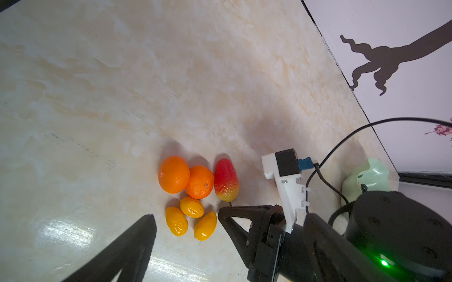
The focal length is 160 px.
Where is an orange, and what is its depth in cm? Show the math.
Location: (173, 171)
Edge pixels: (158, 174), (189, 174)
Span in the image = 189 − 158 = 31 px
Actual span ≈ 3.7 cm
Depth = focal length × actual span / span in the image = 160 × 3.7 / 31 = 19.1 cm
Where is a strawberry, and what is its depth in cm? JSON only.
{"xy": [226, 186], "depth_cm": 23.7}
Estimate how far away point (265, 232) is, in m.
0.190
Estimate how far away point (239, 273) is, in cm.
27.3
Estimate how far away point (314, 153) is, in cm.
40.0
